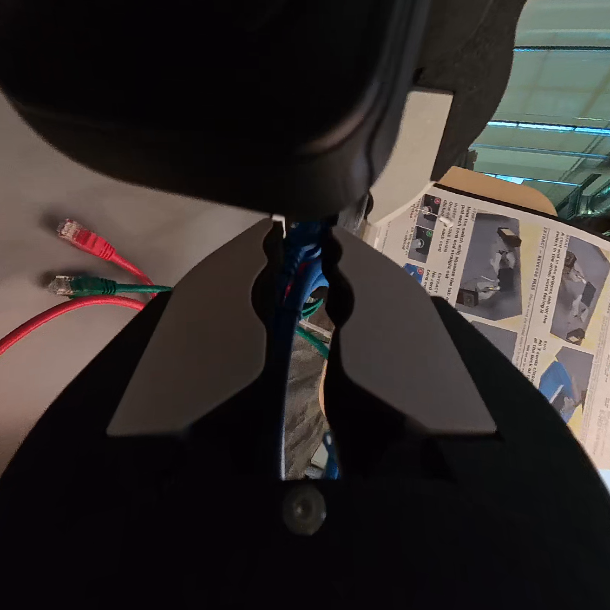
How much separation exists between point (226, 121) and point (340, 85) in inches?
0.46

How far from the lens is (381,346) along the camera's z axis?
0.082 meters

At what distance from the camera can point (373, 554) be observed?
51 mm

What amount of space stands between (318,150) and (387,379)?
5.2cm

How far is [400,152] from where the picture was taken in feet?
0.432

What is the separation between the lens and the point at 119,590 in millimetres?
49

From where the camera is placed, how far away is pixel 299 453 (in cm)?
400.0

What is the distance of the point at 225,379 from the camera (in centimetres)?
7.6

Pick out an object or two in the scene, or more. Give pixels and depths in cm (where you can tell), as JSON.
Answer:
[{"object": "illustrated instruction sheet", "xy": [538, 310], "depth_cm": 45.2}, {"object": "blue ethernet cord", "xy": [287, 310]}, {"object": "green plug", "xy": [75, 285], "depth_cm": 24.5}]

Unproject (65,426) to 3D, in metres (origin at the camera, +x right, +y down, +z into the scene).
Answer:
(-0.041, 0.020, 0.069)

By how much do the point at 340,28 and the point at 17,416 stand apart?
0.993ft

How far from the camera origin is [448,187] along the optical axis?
1.439 ft

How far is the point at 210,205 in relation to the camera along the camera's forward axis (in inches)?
14.29

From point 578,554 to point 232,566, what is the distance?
4.5 centimetres

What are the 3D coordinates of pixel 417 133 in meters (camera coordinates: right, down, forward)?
(0.040, -0.060, 0.122)
